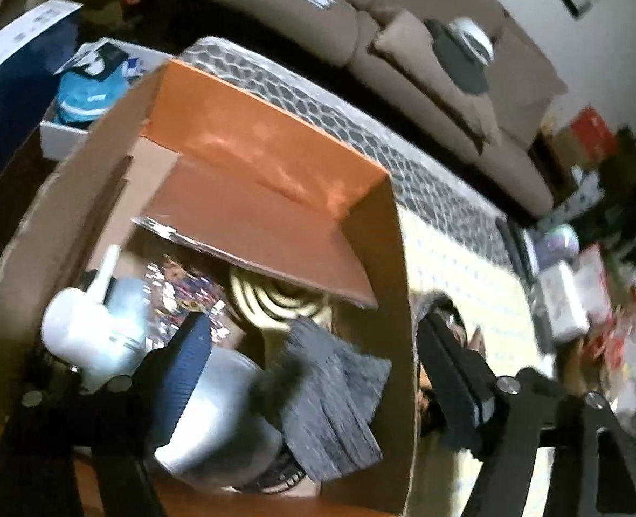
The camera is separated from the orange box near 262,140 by 286 mm.
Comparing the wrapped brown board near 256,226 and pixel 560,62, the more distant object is pixel 560,62.
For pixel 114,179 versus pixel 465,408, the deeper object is pixel 114,179.
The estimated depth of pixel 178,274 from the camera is 233 mm.
